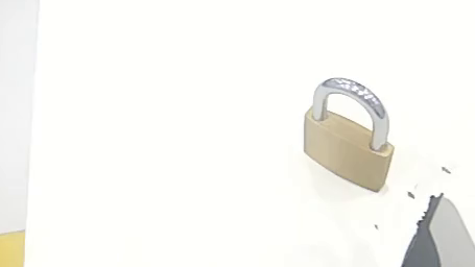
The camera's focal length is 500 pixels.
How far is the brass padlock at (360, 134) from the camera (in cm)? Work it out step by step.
Actual size ≈ 4.2 cm
Edge pixels: (307, 112), (393, 148)
Size in pixels = sqrt((393 - 307)^2 + (148 - 112)^2) = 93 px
Distance from the camera = focal length * actual size / size in pixels = 500 * 4.2 / 93 = 22.6 cm
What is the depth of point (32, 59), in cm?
146.0
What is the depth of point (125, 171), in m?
0.284
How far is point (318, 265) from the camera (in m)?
0.235
